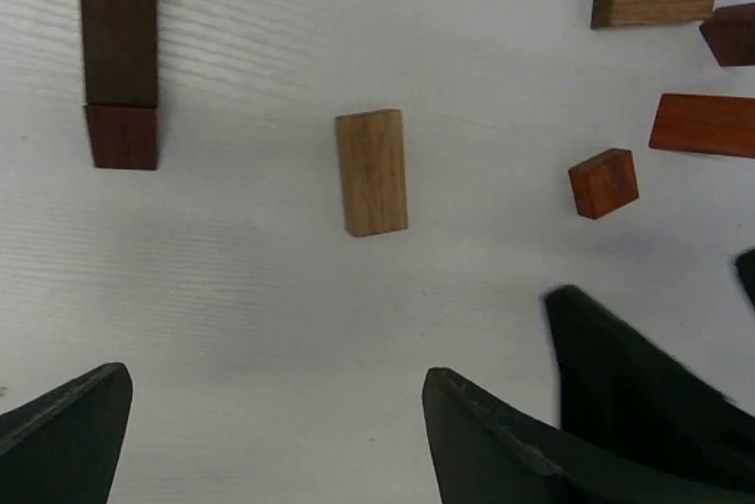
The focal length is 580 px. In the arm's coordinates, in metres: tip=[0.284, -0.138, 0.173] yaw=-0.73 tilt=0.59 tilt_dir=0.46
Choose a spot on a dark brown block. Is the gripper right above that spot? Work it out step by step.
Dark brown block: at (739, 30)
Spot straight below the gripper: (212, 245)
Gap right in the image ~ 0.266 m
Gap up in the image ~ 0.106 m
Image right, in the arm's axes = (cos(yaw), sin(yaw)) = (cos(-0.73), sin(-0.73)) = (0.745, -0.667)
Image up, in the arm's axes = (-sin(yaw), cos(yaw)) = (0.667, 0.745)
Move = gap right * image right + gap up * image up = 0.266 * (0.745, -0.667) + 0.106 * (0.667, 0.745) = (0.269, -0.098) m
New position = tip + move = (0.284, -0.138) + (0.269, -0.098) = (0.553, -0.236) m
Length of the move = sqrt(0.269**2 + (-0.098)**2) = 0.286 m
Lined up (within 0.02 m)? 0.286 >= 0.02, so no
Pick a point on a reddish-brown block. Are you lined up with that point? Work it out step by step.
Reddish-brown block: at (605, 177)
Spot straight below the gripper: (212, 245)
Gap right in the image ~ 0.211 m
Gap up in the image ~ 0.033 m
Image right, in the arm's axes = (cos(yaw), sin(yaw)) = (cos(-0.73), sin(-0.73)) = (0.745, -0.667)
Image up, in the arm's axes = (-sin(yaw), cos(yaw)) = (0.667, 0.745)
Move = gap right * image right + gap up * image up = 0.211 * (0.745, -0.667) + 0.033 * (0.667, 0.745) = (0.179, -0.116) m
New position = tip + move = (0.284, -0.138) + (0.179, -0.116) = (0.463, -0.254) m
Length of the move = sqrt(0.179**2 + (-0.116)**2) = 0.213 m
Lined up (within 0.02 m)? 0.213 >= 0.02, so no
